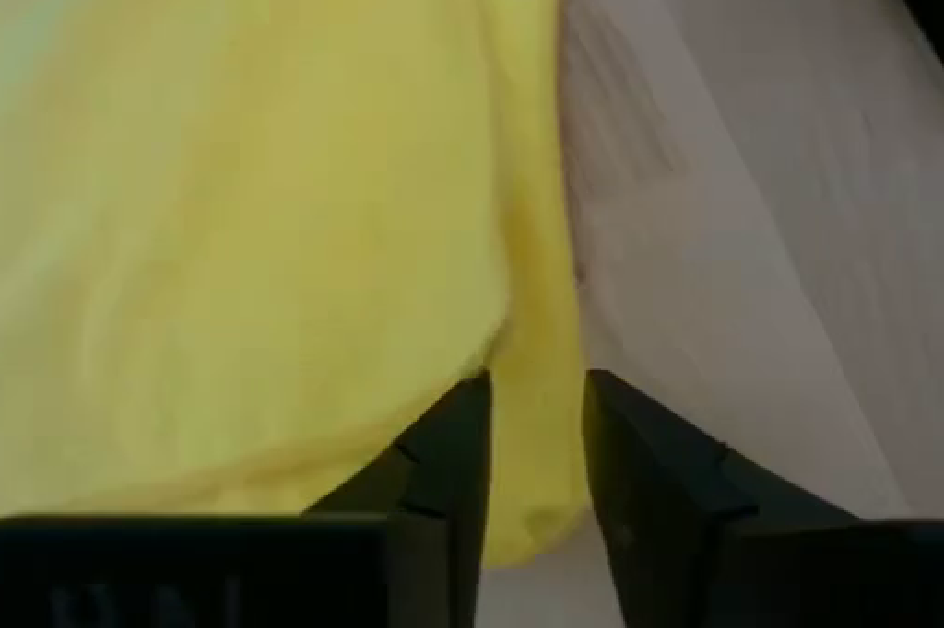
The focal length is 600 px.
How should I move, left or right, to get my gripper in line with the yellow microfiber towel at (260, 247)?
Left.
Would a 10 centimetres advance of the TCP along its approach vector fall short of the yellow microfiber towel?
No.
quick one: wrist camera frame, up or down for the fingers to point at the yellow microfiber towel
Up.
